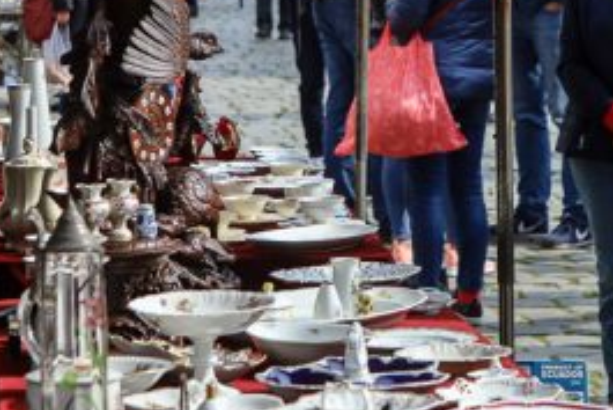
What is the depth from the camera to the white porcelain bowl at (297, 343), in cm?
443.0
